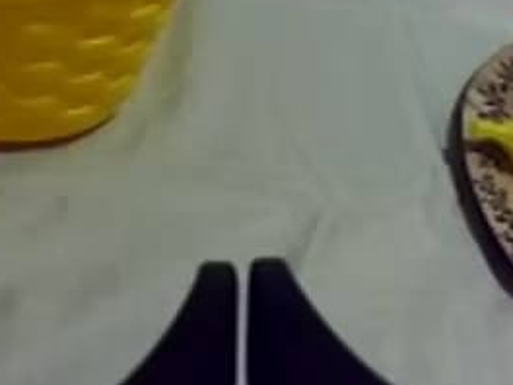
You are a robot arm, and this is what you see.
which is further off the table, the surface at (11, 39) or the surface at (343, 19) the surface at (11, 39)
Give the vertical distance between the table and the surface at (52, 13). 94 mm
